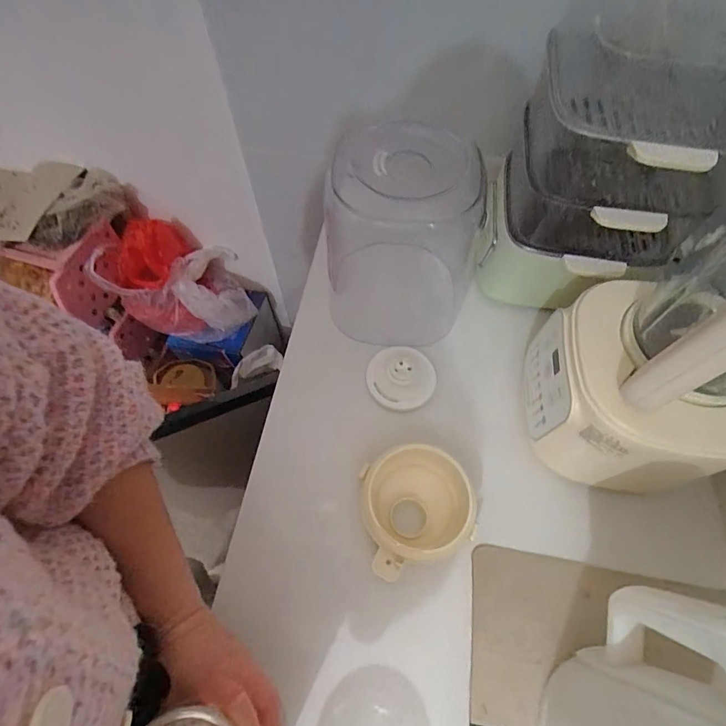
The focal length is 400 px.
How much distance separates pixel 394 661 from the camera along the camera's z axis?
1.390 ft

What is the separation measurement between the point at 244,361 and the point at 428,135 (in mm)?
814

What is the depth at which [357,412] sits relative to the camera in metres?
0.56

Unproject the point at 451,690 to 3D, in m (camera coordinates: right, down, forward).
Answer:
(0.090, 0.334, 0.411)

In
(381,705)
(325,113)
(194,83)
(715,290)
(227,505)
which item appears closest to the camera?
(715,290)

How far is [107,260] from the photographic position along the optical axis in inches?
36.18

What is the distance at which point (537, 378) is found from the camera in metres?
0.50

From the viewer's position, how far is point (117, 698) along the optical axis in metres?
0.22

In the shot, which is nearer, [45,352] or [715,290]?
[45,352]

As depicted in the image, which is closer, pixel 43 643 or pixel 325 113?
pixel 43 643

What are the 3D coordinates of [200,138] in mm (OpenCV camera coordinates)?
(-318, -440, 789)

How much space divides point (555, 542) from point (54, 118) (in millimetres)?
1339

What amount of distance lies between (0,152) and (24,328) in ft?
3.43

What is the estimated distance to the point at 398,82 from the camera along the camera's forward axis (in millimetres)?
581

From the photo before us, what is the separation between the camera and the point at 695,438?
0.38 m

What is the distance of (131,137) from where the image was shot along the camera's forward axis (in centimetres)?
89.2

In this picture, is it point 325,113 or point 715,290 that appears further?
point 325,113

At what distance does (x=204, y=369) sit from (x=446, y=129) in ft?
3.09

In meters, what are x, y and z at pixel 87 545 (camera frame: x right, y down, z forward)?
(-0.218, 0.144, 0.318)

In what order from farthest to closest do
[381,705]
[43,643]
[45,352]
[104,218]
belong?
1. [104,218]
2. [381,705]
3. [45,352]
4. [43,643]

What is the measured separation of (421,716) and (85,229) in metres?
0.97

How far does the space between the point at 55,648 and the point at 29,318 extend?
194mm

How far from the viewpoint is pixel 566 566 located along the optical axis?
465mm
